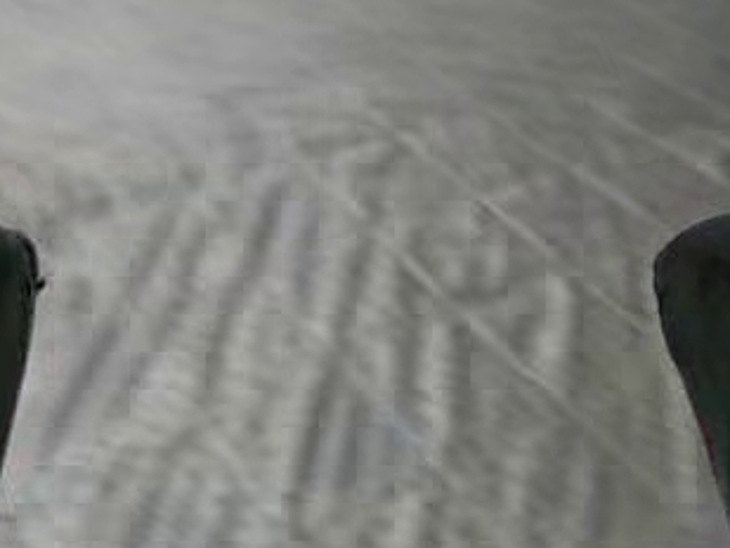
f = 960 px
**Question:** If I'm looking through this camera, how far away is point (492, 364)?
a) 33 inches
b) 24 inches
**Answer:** b)

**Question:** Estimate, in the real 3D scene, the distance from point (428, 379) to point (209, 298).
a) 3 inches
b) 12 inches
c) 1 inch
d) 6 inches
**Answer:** d)

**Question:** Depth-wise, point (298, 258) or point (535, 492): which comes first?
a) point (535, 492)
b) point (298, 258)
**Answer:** a)

